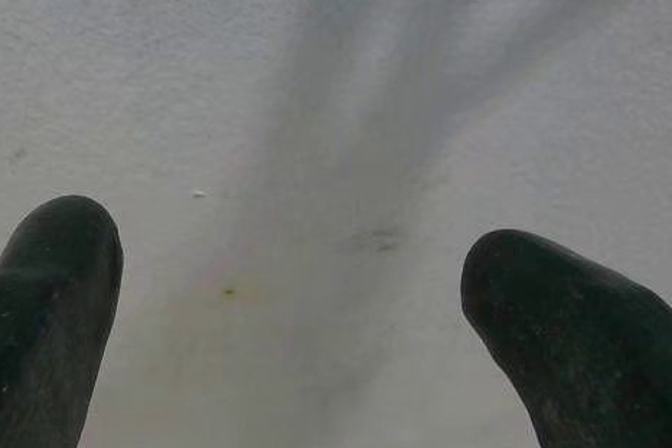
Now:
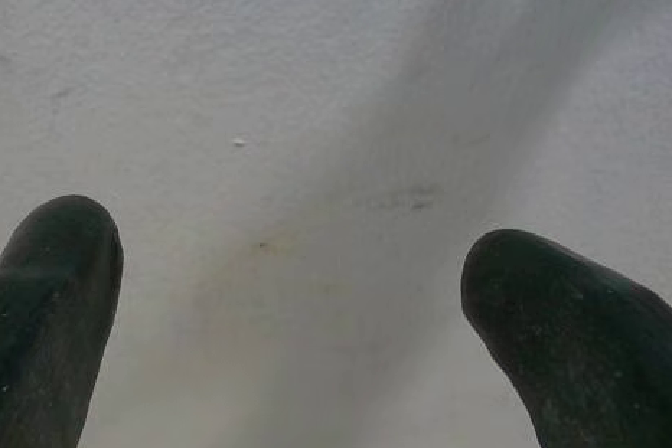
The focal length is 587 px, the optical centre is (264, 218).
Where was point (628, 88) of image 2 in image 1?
[578, 127]
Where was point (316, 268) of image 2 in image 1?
[285, 311]
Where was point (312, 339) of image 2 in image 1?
[286, 380]
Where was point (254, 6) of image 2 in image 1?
[204, 63]
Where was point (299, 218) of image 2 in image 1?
[264, 263]
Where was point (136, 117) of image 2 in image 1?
[93, 173]
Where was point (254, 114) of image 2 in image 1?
[212, 166]
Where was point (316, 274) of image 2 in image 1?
[286, 317]
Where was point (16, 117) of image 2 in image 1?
out of view
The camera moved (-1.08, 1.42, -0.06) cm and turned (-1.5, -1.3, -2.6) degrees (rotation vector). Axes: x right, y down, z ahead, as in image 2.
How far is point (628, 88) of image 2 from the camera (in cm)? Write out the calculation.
Same point in image 1: (578, 127)
Lens distortion: small
With the camera's turn undone = (578, 127) rotated by (1.5, 1.3, 2.6) degrees = (601, 125)
Parallax in y = 125 − 88 = 37 px
Pixels from centre = 125 − 218 = -93 px
Depth = (focal length × move down − pixels from centre × move ahead) ÷ parallax = (587 × 1.42 − (-93) × (-0.06)) ÷ 37 = (833.54 − 5.58) ÷ 37 = 827.96 ÷ 37 = 22.4 cm
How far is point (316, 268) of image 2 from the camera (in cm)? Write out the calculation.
Same point in image 1: (285, 311)
Lens distortion: small
With the camera's turn undone = (285, 311) rotated by (1.5, 1.3, 2.6) degrees = (294, 297)
Parallax in y = 297 − 268 = 29 px
Pixels from centre = 297 − 218 = 79 px
Depth = (focal length × move down − pixels from centre × move ahead) ÷ parallax = (587 × 1.42 − 79 × (-0.06)) ÷ 29 = (833.54 − (-4.74)) ÷ 29 = 838.28 ÷ 29 = 28.9 cm
